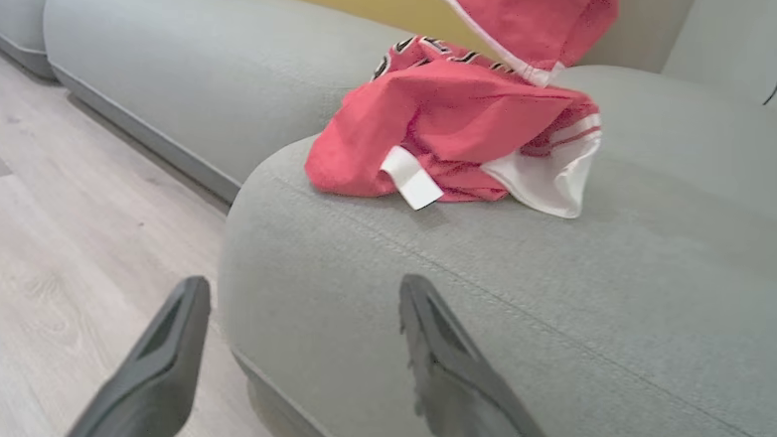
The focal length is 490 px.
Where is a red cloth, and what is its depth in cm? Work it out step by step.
Position in the image: (446, 104)
Endpoints: (337, 113), (596, 127)
Span in pixels = sqrt((596 - 337)**2 + (127 - 113)**2) = 259 px
Real span ~ 21.5 cm
Depth = focal length * real span / span in pixels = 490 * 21.5 / 259 = 40.7 cm
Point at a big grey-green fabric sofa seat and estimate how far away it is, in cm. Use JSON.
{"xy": [667, 315], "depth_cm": 33.5}
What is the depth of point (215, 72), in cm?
92.3
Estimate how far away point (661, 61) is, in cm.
124.7
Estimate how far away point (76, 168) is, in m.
1.162
